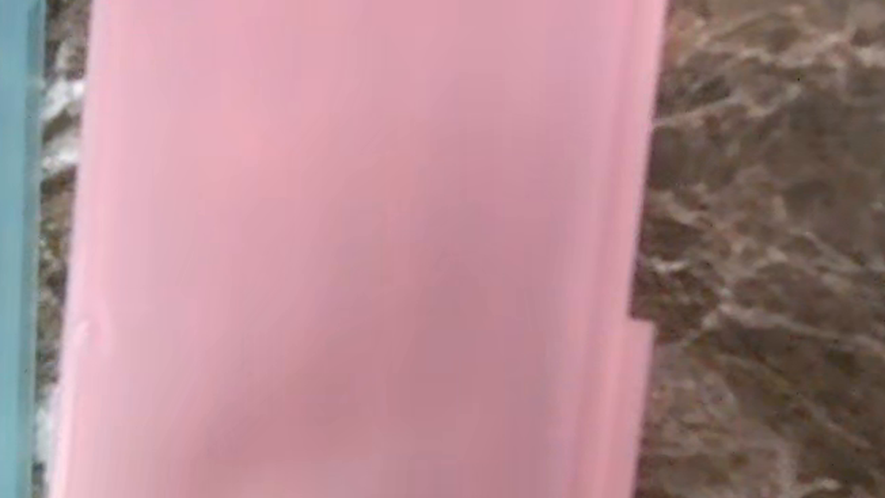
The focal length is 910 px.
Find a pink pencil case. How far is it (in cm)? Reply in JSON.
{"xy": [349, 415], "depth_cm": 11.4}
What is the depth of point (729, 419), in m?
0.118
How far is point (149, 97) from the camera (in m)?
0.121
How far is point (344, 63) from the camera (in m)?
0.116
